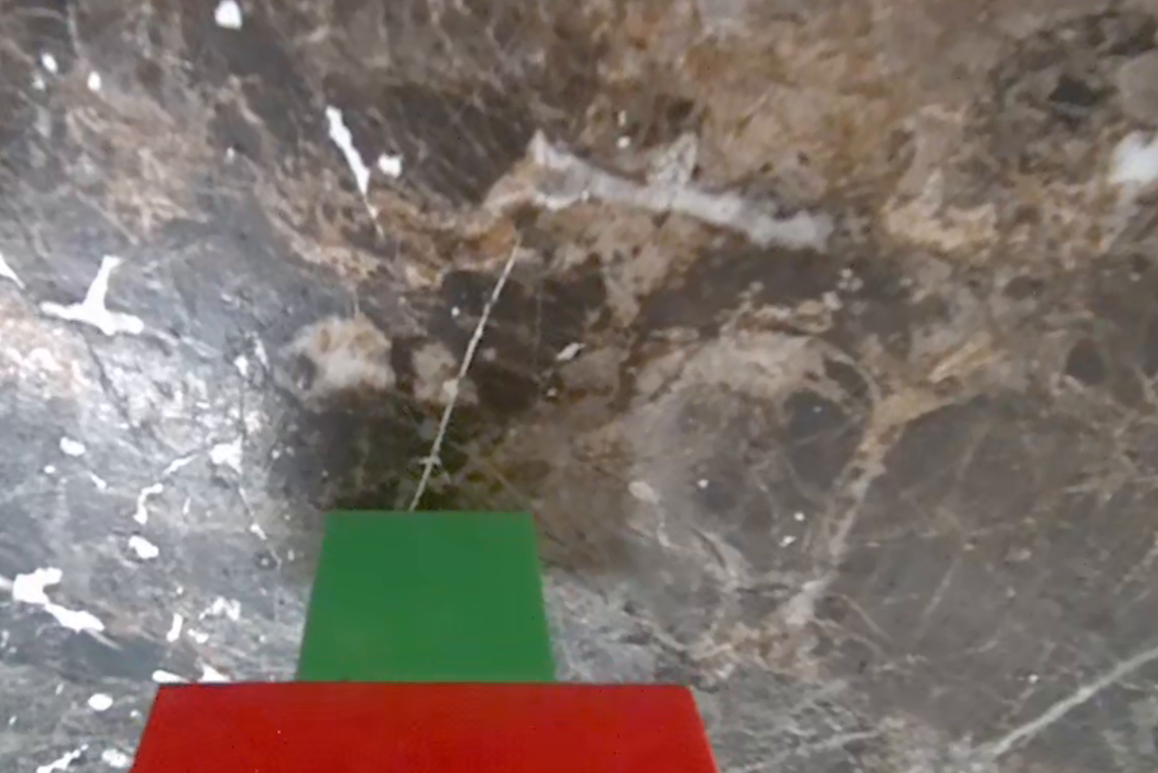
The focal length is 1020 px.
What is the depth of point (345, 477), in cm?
15.5
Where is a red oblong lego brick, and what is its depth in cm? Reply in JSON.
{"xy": [255, 758], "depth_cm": 10.9}
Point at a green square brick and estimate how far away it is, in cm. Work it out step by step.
Pixel: (427, 586)
Edge pixels: (311, 596), (541, 598)
Size in pixels = sqrt((541 - 311)^2 + (598 - 596)^2) = 230 px
Physical size ≈ 3.1 cm
Distance from the camera = focal length * physical size / size in pixels = 1020 * 3.1 / 230 = 13.7 cm
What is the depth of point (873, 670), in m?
0.170
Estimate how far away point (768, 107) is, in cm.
13.1
